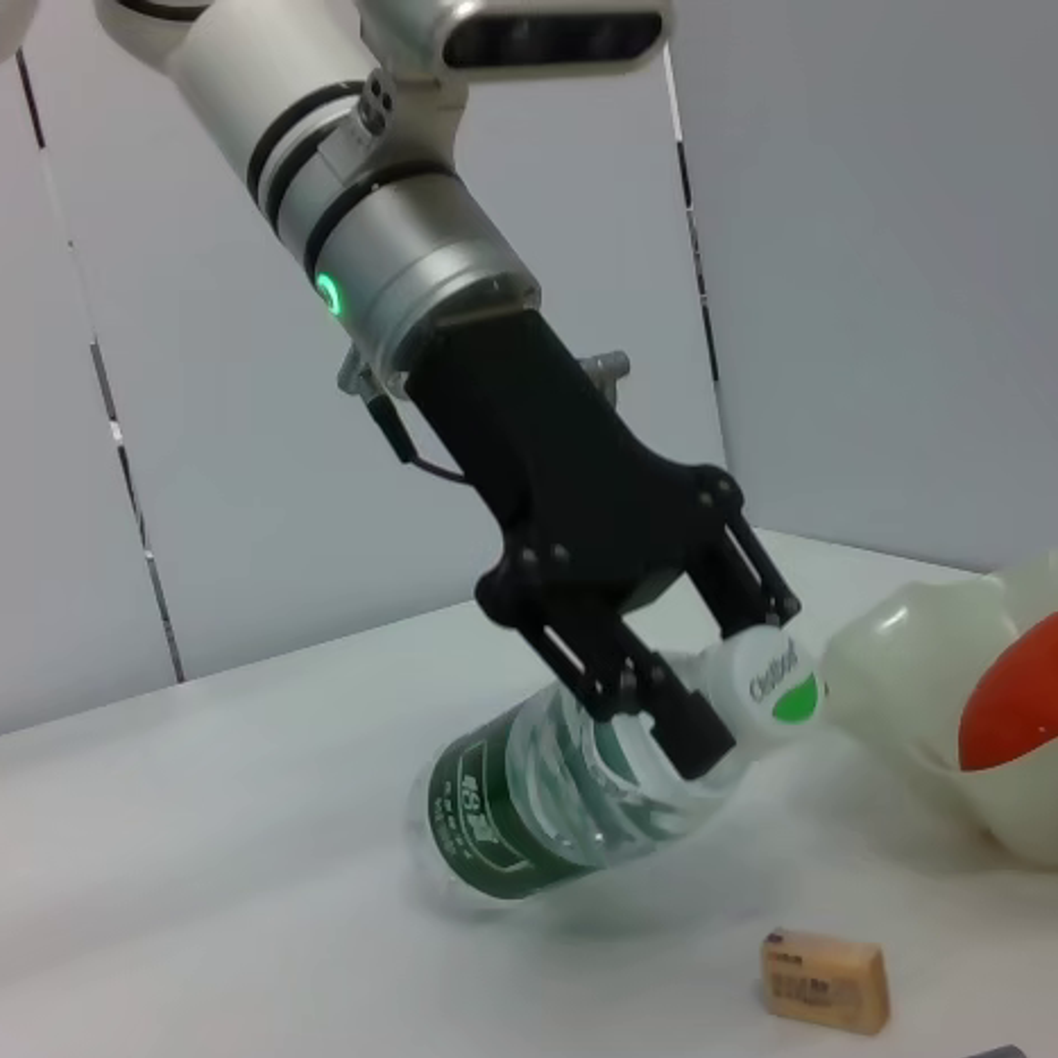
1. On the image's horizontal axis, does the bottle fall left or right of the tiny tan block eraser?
left
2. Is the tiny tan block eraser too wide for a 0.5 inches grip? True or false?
true
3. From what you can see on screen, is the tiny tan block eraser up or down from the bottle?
down
